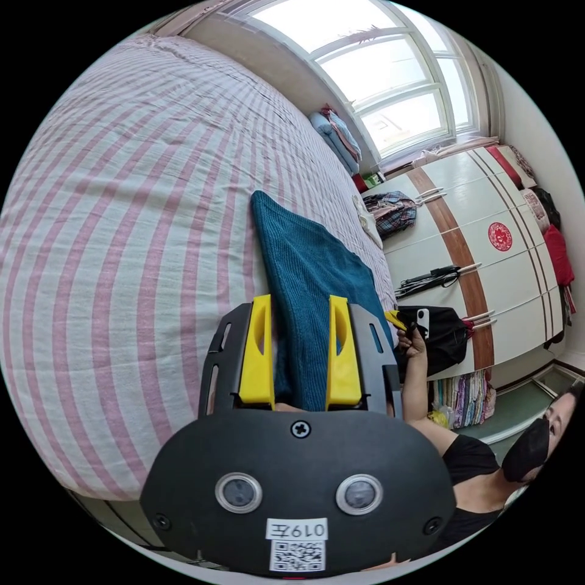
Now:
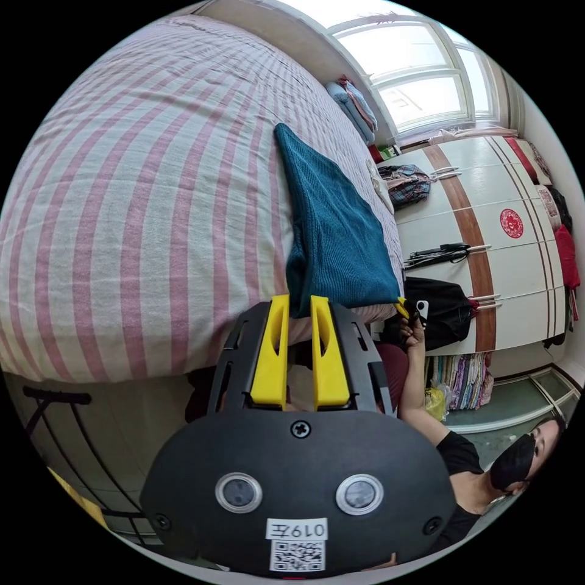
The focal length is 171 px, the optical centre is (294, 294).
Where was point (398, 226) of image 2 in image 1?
[387, 258]
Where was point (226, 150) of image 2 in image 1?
[187, 266]
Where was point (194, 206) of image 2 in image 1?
[163, 375]
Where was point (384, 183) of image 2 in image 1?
[371, 217]
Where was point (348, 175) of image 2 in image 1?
[336, 227]
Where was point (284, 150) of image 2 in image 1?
[262, 237]
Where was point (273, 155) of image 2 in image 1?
[248, 245]
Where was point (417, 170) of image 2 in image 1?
[402, 196]
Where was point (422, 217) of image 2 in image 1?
[410, 244]
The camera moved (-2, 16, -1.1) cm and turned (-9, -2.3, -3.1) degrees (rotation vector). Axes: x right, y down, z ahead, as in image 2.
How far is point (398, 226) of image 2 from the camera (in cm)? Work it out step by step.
Match in image 1: (387, 258)
Lens distortion: too large to triangulate
Depth ≈ 228.0 cm
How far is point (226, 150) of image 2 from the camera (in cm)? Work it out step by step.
Match in image 1: (187, 266)
Lens distortion: too large to triangulate
Depth ≈ 20.8 cm
